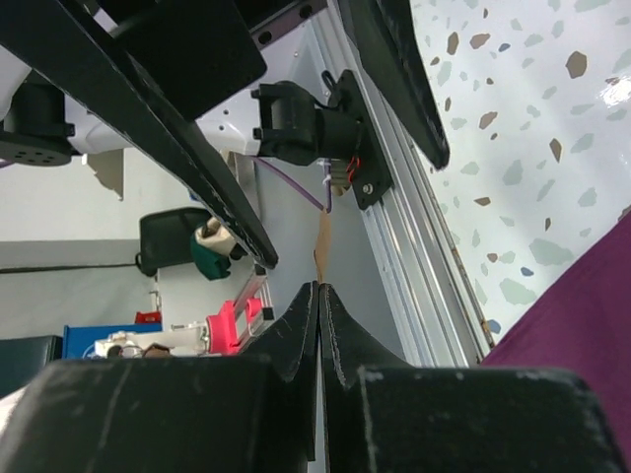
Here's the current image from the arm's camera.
farthest of the spot at pixel (110, 218) and the spot at pixel (37, 153): The spot at pixel (110, 218).
farthest of the spot at pixel (259, 260) and the spot at pixel (104, 220): The spot at pixel (104, 220).
farthest of the spot at pixel (154, 243) and the spot at pixel (182, 52): The spot at pixel (154, 243).
camera range to the spot at pixel (122, 256): 2.53 m.
spatial distance the spot at pixel (259, 260) to the spot at pixel (37, 153): 0.37 m.
